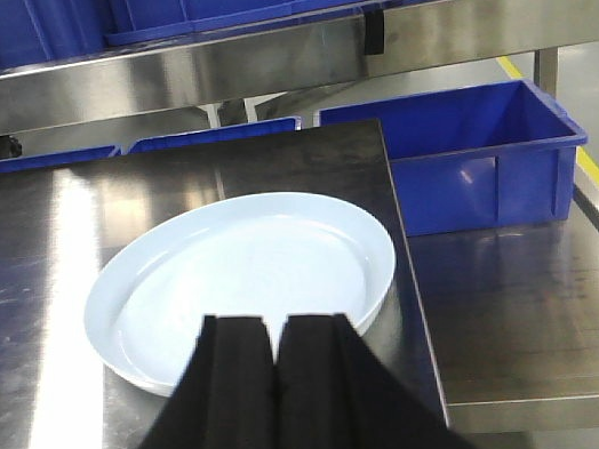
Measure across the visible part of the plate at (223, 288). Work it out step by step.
Actual size ≈ 18.3 cm
Endpoints: (86, 332), (387, 236)
Apparent size = √((387 − 86)² + (332 − 236)²) = 316 px
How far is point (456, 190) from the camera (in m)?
1.06
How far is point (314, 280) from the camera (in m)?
0.34
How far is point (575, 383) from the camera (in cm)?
74.4
